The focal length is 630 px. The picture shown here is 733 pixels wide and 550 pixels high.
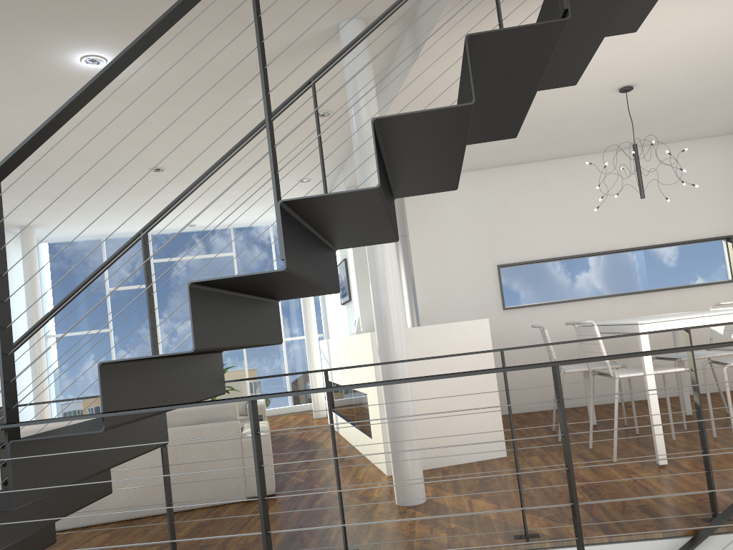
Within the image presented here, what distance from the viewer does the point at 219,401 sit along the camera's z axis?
1.45 metres

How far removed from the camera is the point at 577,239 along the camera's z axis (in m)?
5.63

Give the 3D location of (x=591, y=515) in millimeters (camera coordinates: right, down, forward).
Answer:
(901, 897, 2539)

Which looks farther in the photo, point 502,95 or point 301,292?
point 301,292

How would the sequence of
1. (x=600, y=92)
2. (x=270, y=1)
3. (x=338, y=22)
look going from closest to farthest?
1. (x=270, y=1)
2. (x=338, y=22)
3. (x=600, y=92)

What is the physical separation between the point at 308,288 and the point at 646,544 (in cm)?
151

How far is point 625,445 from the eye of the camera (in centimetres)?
377

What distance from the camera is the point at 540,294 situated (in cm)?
572

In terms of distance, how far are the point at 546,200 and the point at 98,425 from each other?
4764 mm

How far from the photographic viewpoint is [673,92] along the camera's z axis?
14.0ft

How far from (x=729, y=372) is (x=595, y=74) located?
10.2ft

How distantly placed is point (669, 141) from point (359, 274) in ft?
9.69

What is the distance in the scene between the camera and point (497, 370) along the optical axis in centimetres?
139

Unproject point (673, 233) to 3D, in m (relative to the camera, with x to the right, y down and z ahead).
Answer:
(2.69, -0.51, 5.55)

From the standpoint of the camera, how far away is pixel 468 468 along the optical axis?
3664mm

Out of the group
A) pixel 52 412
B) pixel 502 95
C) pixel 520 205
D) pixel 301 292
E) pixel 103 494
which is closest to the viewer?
pixel 502 95

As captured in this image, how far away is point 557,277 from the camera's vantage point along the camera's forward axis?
225 inches

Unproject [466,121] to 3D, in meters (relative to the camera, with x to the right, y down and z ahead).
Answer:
(0.25, -0.43, 1.61)

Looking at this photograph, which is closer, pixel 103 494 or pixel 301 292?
pixel 301 292

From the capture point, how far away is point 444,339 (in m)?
3.85

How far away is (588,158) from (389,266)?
3.35 metres

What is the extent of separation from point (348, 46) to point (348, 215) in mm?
969

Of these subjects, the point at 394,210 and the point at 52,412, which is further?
the point at 52,412
